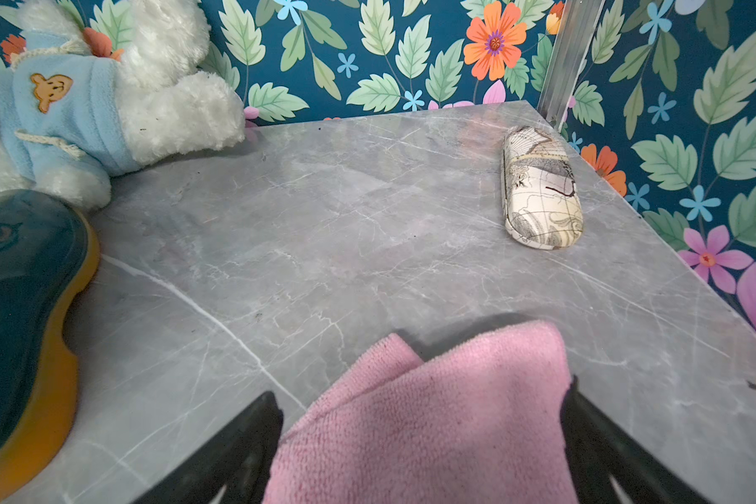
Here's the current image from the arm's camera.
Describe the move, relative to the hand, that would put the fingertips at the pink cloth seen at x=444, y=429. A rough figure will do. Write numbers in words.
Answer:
right by two centimetres, down by four centimetres and forward by two centimetres
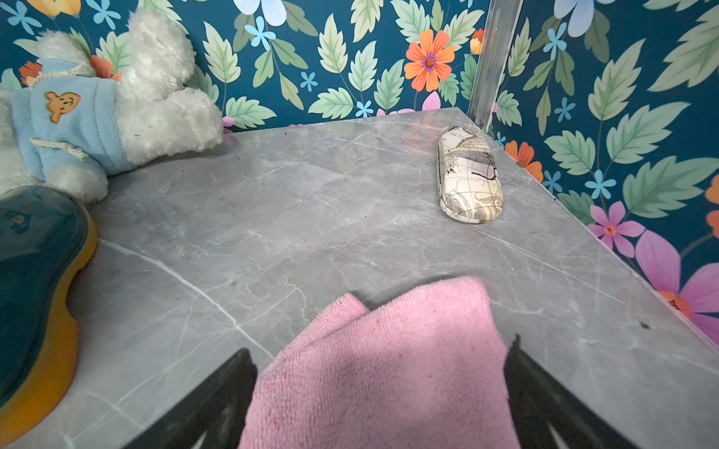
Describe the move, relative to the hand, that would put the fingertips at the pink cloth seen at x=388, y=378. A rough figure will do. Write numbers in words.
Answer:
right by one centimetre, down by four centimetres and forward by two centimetres
